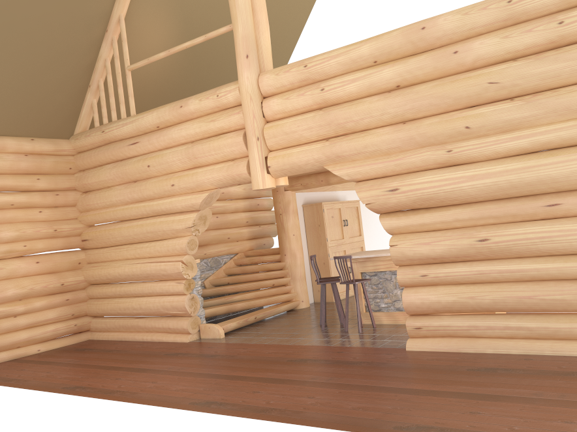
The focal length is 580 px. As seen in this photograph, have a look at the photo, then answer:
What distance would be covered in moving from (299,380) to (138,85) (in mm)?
8665

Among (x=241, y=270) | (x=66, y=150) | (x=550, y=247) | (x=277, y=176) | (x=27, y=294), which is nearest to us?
(x=550, y=247)

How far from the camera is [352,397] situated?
6.22 metres

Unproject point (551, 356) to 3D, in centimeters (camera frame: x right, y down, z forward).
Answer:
(315, 169, 686)

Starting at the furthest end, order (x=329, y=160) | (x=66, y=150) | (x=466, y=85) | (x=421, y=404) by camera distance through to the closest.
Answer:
(x=66, y=150)
(x=329, y=160)
(x=466, y=85)
(x=421, y=404)

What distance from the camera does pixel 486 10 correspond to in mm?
7299

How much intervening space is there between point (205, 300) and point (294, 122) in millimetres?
5064

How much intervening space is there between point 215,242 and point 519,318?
25.3 ft

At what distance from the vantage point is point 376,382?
6.70 m

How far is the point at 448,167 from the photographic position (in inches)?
307

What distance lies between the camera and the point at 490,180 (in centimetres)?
727

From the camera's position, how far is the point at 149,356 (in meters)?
9.92

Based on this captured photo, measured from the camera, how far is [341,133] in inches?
344

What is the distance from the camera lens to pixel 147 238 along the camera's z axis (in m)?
11.5

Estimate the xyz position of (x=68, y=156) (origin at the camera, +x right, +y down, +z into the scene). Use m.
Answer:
(-4.79, -1.29, 12.66)

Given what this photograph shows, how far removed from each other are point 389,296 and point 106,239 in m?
6.06

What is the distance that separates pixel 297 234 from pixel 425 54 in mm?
6471

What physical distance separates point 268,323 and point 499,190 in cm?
604

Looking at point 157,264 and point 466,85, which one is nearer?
point 466,85

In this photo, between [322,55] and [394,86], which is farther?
[322,55]

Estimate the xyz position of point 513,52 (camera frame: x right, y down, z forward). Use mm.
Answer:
(2792, -2033, 7207)

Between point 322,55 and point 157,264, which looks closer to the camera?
point 322,55

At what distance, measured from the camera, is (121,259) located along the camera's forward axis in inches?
475
